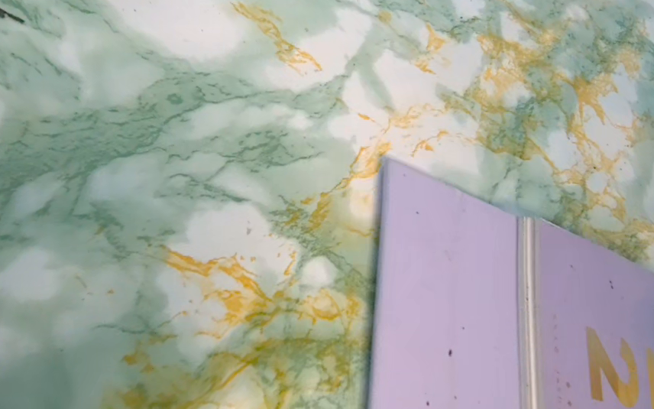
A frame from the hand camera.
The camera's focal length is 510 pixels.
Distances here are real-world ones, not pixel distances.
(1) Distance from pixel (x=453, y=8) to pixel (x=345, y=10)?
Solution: 3.0 inches
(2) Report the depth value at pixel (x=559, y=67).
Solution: 13.0 inches
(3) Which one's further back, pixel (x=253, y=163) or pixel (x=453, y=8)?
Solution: pixel (x=453, y=8)
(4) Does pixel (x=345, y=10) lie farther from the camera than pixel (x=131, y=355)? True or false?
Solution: true
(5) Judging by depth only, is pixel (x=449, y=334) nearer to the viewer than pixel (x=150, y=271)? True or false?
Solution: false
